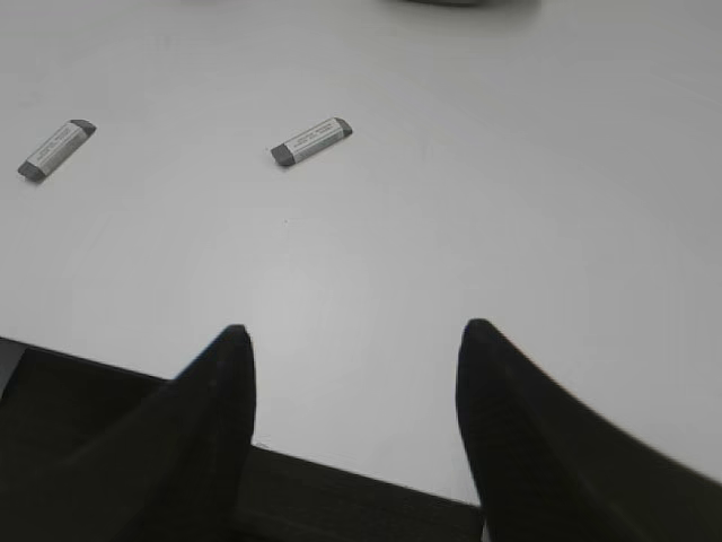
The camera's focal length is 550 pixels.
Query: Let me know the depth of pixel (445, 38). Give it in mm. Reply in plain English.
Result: Along the camera's viewing axis, pixel (445, 38) is 468mm out.
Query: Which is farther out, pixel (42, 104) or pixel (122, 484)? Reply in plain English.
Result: Seen from the camera, of pixel (42, 104) and pixel (122, 484) the further one is pixel (42, 104).
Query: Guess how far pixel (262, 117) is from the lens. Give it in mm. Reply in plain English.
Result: In this image, the depth of pixel (262, 117) is roughly 436mm.
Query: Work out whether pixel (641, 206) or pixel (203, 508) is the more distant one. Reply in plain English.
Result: Of the two, pixel (641, 206) and pixel (203, 508), the farther is pixel (641, 206).
